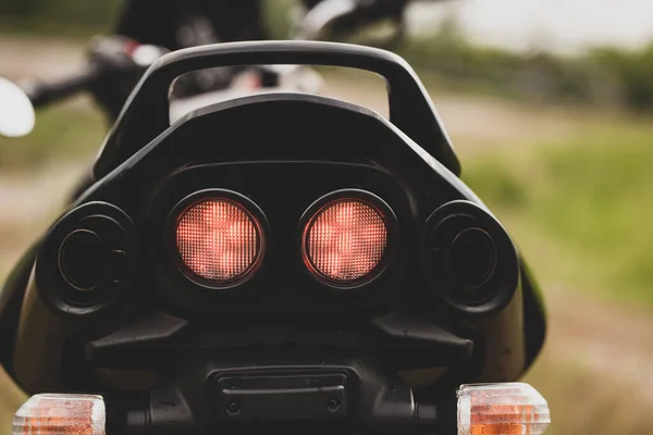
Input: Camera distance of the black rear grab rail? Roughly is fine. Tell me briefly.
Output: Roughly 36 inches from the viewpoint.
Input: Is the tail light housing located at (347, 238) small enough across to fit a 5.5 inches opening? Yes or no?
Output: yes
